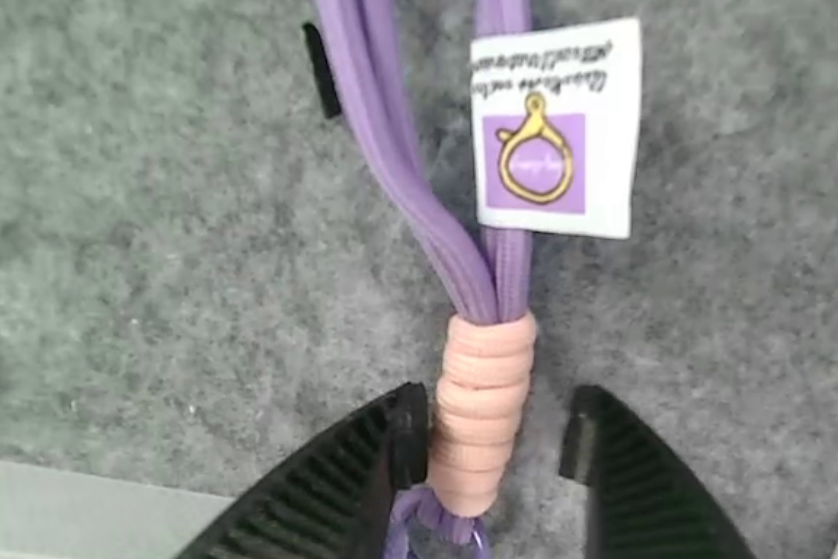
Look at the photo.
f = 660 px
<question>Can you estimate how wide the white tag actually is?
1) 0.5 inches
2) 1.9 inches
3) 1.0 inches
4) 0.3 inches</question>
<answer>3</answer>
